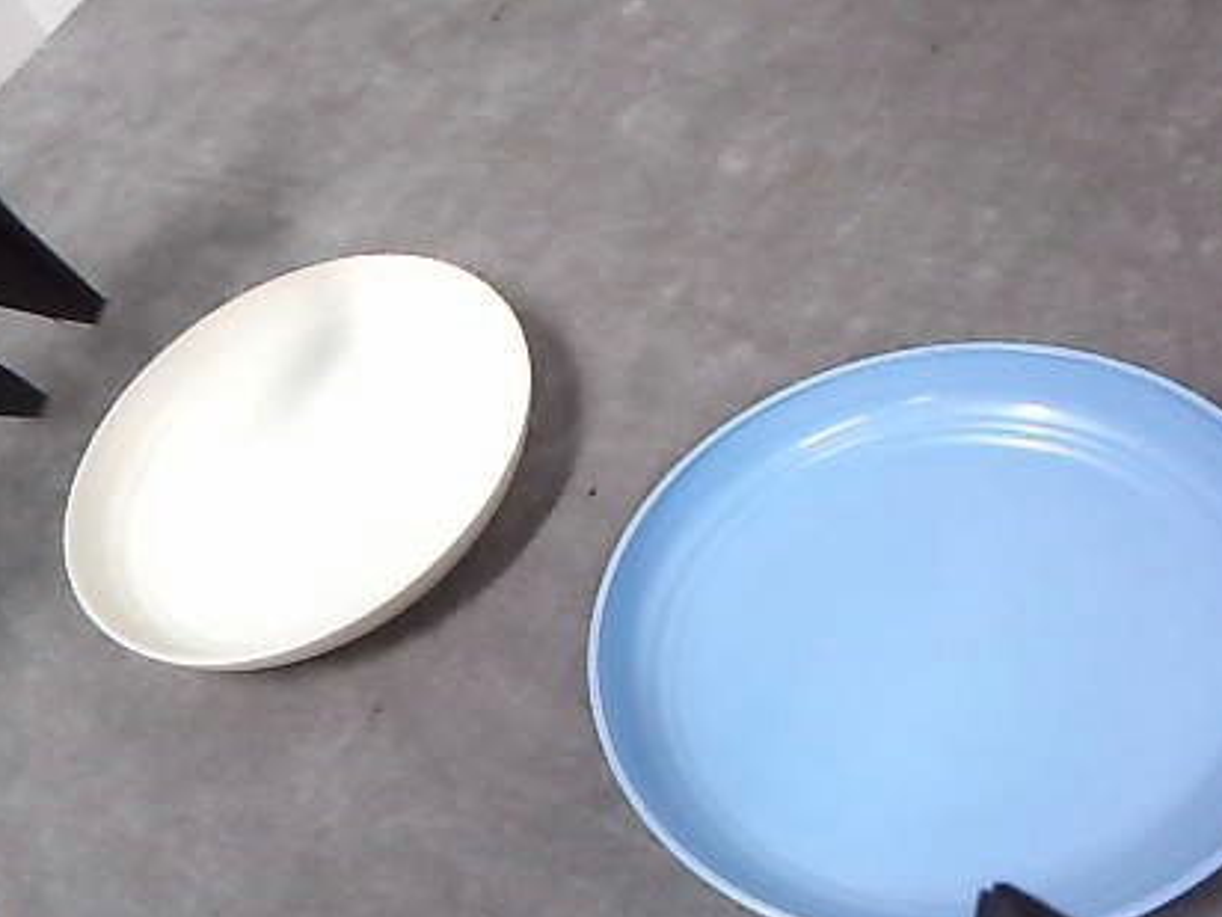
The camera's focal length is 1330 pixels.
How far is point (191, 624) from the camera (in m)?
0.51
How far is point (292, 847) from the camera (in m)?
0.45
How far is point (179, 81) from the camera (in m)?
0.74
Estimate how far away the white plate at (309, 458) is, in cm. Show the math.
Physical size ≈ 19.4 cm
Edge pixels: (121, 642), (480, 283)
Apparent size = √((480 − 121)² + (642 − 283)²) = 508 px
Distance = focal length × physical size ÷ apparent size = 1330 × 19.4 ÷ 508 = 50.8 cm
